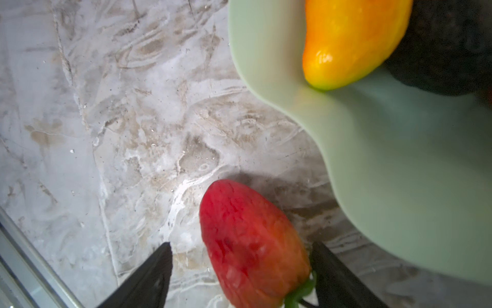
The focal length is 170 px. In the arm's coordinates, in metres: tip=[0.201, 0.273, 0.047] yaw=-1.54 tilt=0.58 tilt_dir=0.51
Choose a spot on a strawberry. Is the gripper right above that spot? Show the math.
Strawberry: at (255, 247)
Spot straight below the gripper: (240, 250)
Error right in the picture ≈ 0.011 m
Error up in the picture ≈ 0.010 m
Picture right, in the arm's axes = (cos(yaw), sin(yaw)) = (cos(-1.54), sin(-1.54)) = (0.031, -1.000)
Picture up, in the arm's axes = (-sin(yaw), cos(yaw)) = (1.000, 0.031)
Move = error right × picture right + error up × picture up = 0.011 × (0.031, -1.000) + 0.010 × (1.000, 0.031) = (0.010, -0.011) m
New position = tip + move = (0.201, 0.273) + (0.010, -0.011) = (0.211, 0.262) m
Length of the move = √(0.010² + (-0.011)²) = 0.015 m
Lined up (within 0.02 m)? 0.015 < 0.02, so yes
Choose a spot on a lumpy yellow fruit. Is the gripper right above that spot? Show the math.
Lumpy yellow fruit: at (356, 30)
Spot straight below the gripper: (240, 250)
Error right in the picture ≈ 0.050 m
Error up in the picture ≈ 0.089 m
Picture right, in the arm's axes = (cos(yaw), sin(yaw)) = (cos(-1.54), sin(-1.54)) = (0.031, -1.000)
Picture up, in the arm's axes = (-sin(yaw), cos(yaw)) = (1.000, 0.031)
Move = error right × picture right + error up × picture up = 0.050 × (0.031, -1.000) + 0.089 × (1.000, 0.031) = (0.091, -0.047) m
New position = tip + move = (0.201, 0.273) + (0.091, -0.047) = (0.292, 0.226) m
Length of the move = √(0.091² + (-0.047)²) = 0.102 m
Lined up (within 0.02 m)? 0.102 ≥ 0.02, so no
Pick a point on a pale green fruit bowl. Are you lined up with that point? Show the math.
Pale green fruit bowl: at (403, 141)
Spot straight below the gripper: (240, 250)
Error right in the picture ≈ 0.084 m
Error up in the picture ≈ 0.055 m
Picture right, in the arm's axes = (cos(yaw), sin(yaw)) = (cos(-1.54), sin(-1.54)) = (0.031, -1.000)
Picture up, in the arm's axes = (-sin(yaw), cos(yaw)) = (1.000, 0.031)
Move = error right × picture right + error up × picture up = 0.084 × (0.031, -1.000) + 0.055 × (1.000, 0.031) = (0.058, -0.082) m
New position = tip + move = (0.201, 0.273) + (0.058, -0.082) = (0.259, 0.191) m
Length of the move = √(0.058² + (-0.082)²) = 0.100 m
Lined up (within 0.02 m)? 0.100 ≥ 0.02, so no
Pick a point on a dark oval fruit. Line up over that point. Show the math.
Dark oval fruit: at (439, 60)
Spot straight below the gripper: (240, 250)
Error right in the picture ≈ 0.086 m
Error up in the picture ≈ 0.083 m
Picture right, in the arm's axes = (cos(yaw), sin(yaw)) = (cos(-1.54), sin(-1.54)) = (0.031, -1.000)
Picture up, in the arm's axes = (-sin(yaw), cos(yaw)) = (1.000, 0.031)
Move = error right × picture right + error up × picture up = 0.086 × (0.031, -1.000) + 0.083 × (1.000, 0.031) = (0.086, -0.083) m
New position = tip + move = (0.201, 0.273) + (0.086, -0.083) = (0.287, 0.190) m
Length of the move = √(0.086² + (-0.083)²) = 0.120 m
Lined up before the move (within 0.02 m)? 0.120 ≥ 0.02, so no
